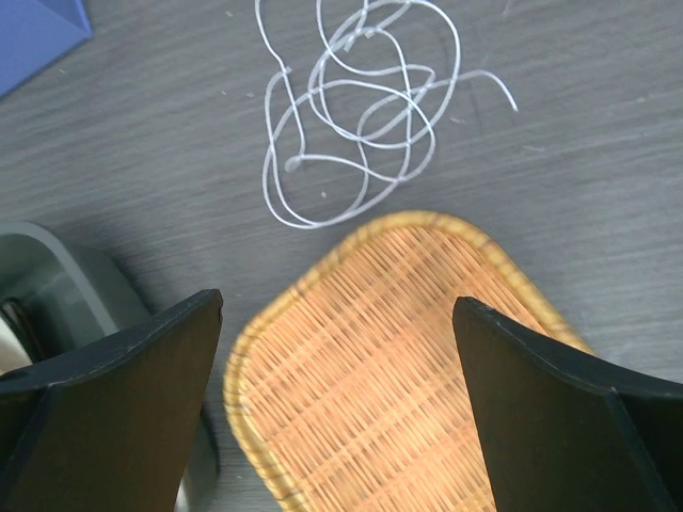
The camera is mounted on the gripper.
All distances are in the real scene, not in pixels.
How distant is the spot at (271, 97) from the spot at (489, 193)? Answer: Roughly 15.9 cm.
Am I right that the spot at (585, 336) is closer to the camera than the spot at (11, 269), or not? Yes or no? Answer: yes
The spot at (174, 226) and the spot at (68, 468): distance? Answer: That's roughly 25.6 cm.
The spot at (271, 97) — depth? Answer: I'd say 28.8 cm.
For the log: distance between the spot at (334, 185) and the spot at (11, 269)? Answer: approx 24.9 cm
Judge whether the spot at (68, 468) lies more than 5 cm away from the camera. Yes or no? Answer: yes
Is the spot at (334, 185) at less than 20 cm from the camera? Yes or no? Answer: no
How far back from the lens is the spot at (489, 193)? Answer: Roughly 24.9 cm.
